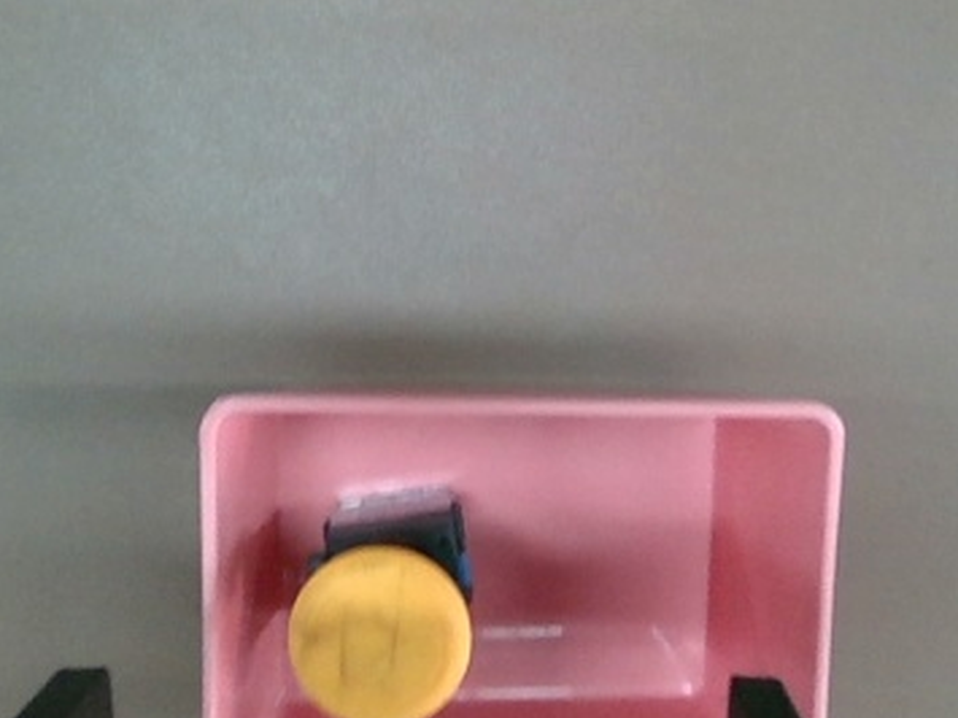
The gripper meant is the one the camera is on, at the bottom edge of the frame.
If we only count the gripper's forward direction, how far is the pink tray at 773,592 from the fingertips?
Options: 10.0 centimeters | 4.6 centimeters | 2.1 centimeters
10.0 centimeters
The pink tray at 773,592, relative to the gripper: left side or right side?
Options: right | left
right
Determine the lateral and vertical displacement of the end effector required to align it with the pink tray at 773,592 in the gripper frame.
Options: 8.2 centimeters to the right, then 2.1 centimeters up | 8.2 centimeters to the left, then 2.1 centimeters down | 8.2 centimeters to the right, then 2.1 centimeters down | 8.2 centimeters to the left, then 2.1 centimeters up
8.2 centimeters to the right, then 2.1 centimeters down
